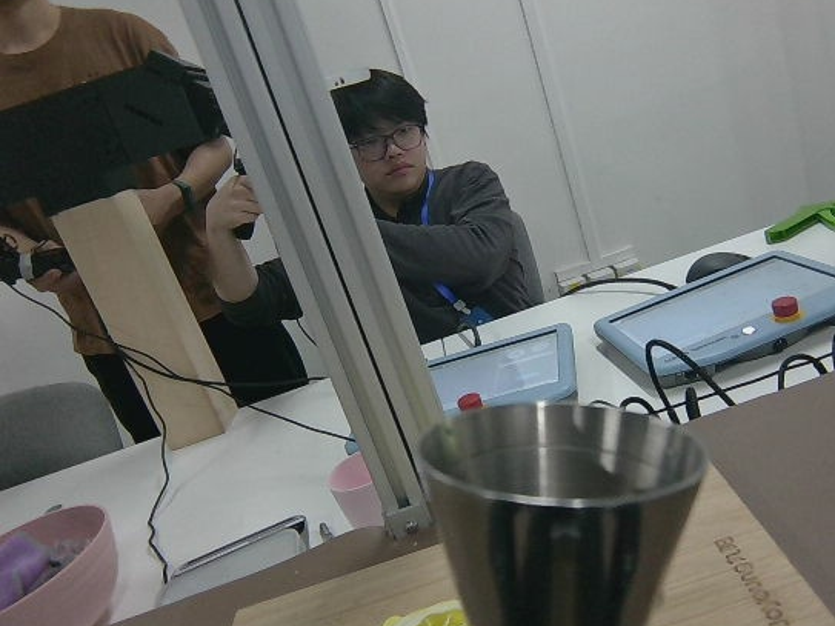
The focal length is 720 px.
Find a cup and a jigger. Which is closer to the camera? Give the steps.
Cup: at (349, 480), depth ≈ 70.2 cm
Jigger: at (562, 502), depth ≈ 13.1 cm
Compare the depths: 13.1 < 70.2
Closer: jigger
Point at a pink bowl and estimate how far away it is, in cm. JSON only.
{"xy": [69, 603], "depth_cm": 66.1}
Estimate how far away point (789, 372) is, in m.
0.757
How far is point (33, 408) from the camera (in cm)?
121.8
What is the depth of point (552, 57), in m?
2.283
